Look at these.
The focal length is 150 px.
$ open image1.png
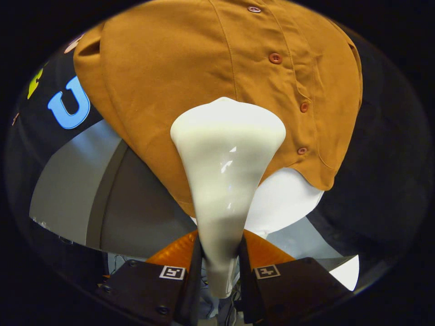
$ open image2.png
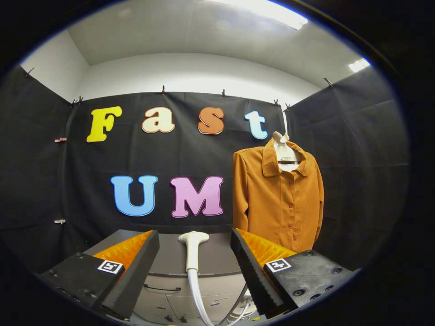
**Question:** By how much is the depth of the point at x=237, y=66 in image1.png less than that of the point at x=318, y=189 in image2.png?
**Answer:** 39.0 centimeters.

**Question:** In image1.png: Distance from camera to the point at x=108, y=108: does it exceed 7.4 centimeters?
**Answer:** Yep.

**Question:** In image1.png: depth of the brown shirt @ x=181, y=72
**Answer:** 11.9 centimeters.

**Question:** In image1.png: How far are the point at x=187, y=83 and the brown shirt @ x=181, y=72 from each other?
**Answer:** 1.6 centimeters.

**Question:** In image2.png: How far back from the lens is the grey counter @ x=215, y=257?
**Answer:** 36.1 centimeters.

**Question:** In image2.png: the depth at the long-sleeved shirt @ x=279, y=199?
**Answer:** 46.9 centimeters.

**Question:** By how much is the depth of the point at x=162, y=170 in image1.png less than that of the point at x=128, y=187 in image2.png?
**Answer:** 62.5 centimeters.

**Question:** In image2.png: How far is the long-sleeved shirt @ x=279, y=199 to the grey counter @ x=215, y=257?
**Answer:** 30.3 centimeters.

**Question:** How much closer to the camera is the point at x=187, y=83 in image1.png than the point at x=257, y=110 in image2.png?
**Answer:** 110.6 centimeters.

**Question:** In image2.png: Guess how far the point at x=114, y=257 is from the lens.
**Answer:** 6.5 centimeters.

